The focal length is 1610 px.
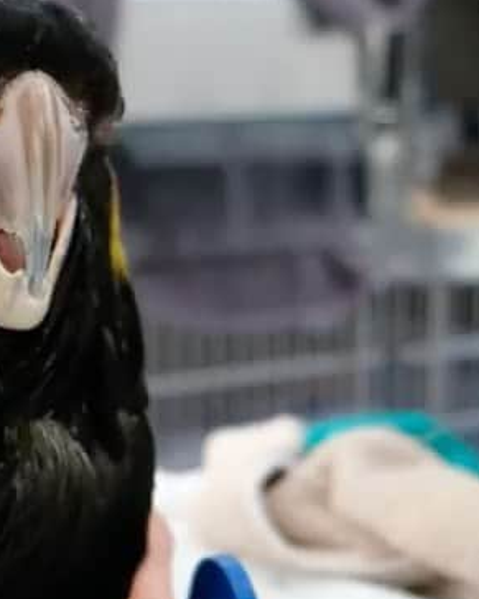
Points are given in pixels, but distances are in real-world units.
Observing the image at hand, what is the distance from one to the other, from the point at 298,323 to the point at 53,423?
100 cm

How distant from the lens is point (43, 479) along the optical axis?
0.41 meters

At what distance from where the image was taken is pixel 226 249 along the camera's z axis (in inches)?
54.3

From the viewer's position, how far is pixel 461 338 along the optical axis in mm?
1597

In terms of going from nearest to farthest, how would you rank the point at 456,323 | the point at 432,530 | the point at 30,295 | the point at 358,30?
the point at 30,295
the point at 432,530
the point at 358,30
the point at 456,323

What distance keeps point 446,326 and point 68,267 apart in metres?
1.16

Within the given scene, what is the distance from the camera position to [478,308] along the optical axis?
1643 millimetres

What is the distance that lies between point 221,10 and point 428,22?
284 millimetres

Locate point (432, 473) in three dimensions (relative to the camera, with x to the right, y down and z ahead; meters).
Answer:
(0.09, 0.08, 0.78)

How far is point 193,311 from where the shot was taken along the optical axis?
136 centimetres

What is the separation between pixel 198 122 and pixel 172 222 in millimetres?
88

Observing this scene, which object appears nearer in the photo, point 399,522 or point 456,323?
point 399,522

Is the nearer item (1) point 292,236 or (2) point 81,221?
(2) point 81,221

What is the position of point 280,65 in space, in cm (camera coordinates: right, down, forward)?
(3, -20, 135)

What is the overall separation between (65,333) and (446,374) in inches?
45.8

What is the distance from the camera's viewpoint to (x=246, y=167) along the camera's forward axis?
55.0 inches

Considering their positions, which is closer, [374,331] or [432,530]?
[432,530]

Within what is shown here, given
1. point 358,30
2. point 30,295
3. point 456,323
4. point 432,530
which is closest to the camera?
point 30,295

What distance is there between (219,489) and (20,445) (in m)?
0.42

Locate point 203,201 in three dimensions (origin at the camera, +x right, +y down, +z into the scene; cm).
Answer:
(-3, -8, 138)

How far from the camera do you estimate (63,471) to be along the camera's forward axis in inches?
16.3

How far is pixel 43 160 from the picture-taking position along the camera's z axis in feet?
1.26

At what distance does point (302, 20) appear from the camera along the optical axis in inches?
53.3
